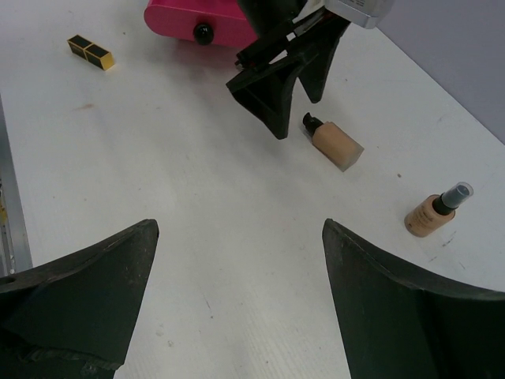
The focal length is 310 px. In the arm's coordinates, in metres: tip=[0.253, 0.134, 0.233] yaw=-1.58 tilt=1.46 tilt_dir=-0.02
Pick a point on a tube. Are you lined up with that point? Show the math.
Tube: at (336, 142)
Spot straight below the gripper: (220, 318)
Offset right in the picture: about 0.147 m
Offset up in the picture: about 0.231 m
Picture right, in the arm's axes = (cos(yaw), sin(yaw)) = (cos(-1.58), sin(-1.58)) = (-0.009, -1.000)
Picture up, in the arm's axes = (-sin(yaw), cos(yaw)) = (1.000, -0.009)
Move = offset right * picture right + offset up * picture up = 0.147 * (-0.009, -1.000) + 0.231 * (1.000, -0.009) = (0.230, -0.149) m
Target = tip + move = (0.253, 0.134) + (0.230, -0.149) = (0.483, -0.015) m
Distance to move = sqrt(0.230^2 + (-0.149)^2) = 0.274 m
Lined up (within 0.02 m)? 0.274 >= 0.02, so no
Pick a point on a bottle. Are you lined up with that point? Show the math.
Bottle: at (435, 212)
Spot straight below the gripper: (220, 318)
Offset right in the picture: about 0.246 m
Offset up in the picture: about 0.115 m
Picture right, in the arm's axes = (cos(yaw), sin(yaw)) = (cos(-1.58), sin(-1.58)) = (-0.009, -1.000)
Picture up, in the arm's axes = (-sin(yaw), cos(yaw)) = (1.000, -0.009)
Move = offset right * picture right + offset up * picture up = 0.246 * (-0.009, -1.000) + 0.115 * (1.000, -0.009) = (0.113, -0.247) m
Target = tip + move = (0.253, 0.134) + (0.113, -0.247) = (0.366, -0.113) m
Distance to move = sqrt(0.113^2 + (-0.247)^2) = 0.272 m
Lined up (within 0.02 m)? 0.272 >= 0.02, so no
